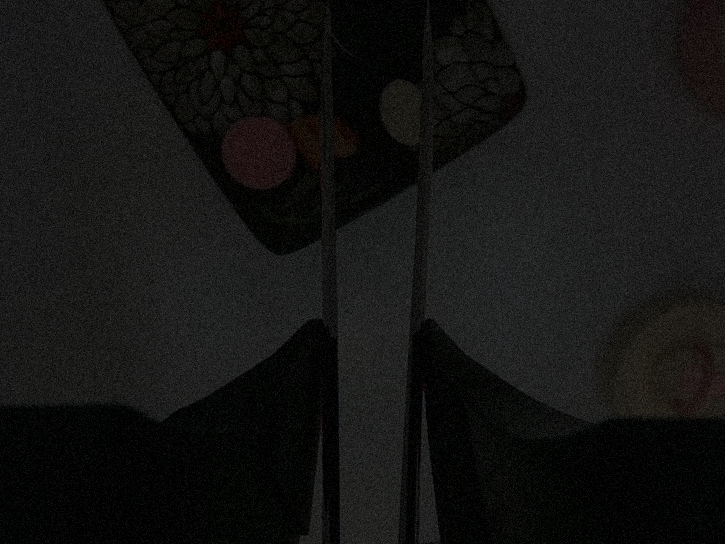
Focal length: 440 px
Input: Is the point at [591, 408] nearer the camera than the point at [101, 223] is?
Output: No.
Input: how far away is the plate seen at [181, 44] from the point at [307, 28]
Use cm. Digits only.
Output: 7.5
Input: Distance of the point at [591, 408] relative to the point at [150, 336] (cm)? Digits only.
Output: 33.4
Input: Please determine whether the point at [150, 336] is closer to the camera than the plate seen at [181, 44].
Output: No.
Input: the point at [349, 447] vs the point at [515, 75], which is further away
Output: point at [349, 447]
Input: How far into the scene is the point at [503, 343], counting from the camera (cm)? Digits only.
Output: 32.5
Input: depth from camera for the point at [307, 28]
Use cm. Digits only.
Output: 26.8
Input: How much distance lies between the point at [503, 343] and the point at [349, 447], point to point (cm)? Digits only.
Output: 14.0
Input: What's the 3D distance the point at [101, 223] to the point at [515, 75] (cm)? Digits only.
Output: 28.1
